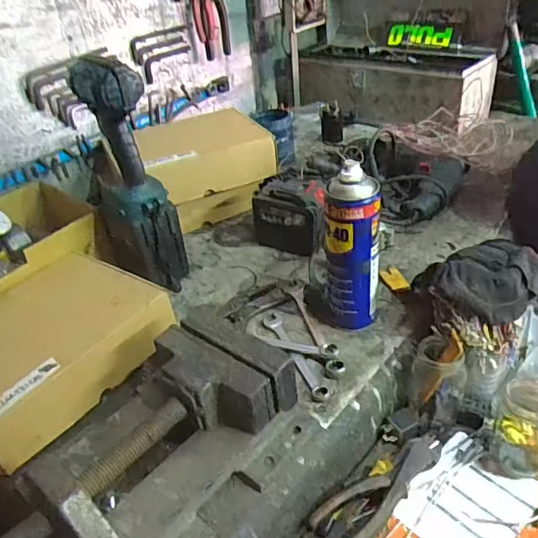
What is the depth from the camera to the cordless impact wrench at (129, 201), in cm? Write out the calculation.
Opposite edges: (96, 55), (155, 284)
True span parallel to the image plane ~ 34.0 cm
Apparent span = sqrt((155 - 96)**2 + (284 - 55)**2) = 236 px
Focal length ~ 520 px
Distance from the camera = focal length * true span / apparent span = 520 * 34.0 / 236 = 74.9 cm
